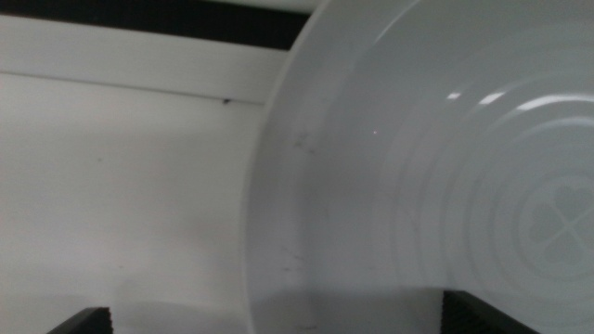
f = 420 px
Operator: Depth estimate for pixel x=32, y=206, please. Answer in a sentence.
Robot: The picture puts pixel x=32, y=206 at a depth of 14.7 cm.
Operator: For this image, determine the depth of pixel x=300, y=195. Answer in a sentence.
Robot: The picture puts pixel x=300, y=195 at a depth of 14.9 cm.
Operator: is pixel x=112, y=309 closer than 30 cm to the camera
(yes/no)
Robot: yes
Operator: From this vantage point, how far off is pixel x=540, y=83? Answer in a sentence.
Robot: Along the camera's viewing axis, pixel x=540, y=83 is 13.9 cm out.
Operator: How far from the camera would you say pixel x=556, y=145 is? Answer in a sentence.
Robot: Judging by eye, pixel x=556, y=145 is 14.3 cm from the camera.
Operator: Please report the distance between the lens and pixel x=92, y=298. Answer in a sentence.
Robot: Pixel x=92, y=298 appears at a camera distance of 15.0 cm.
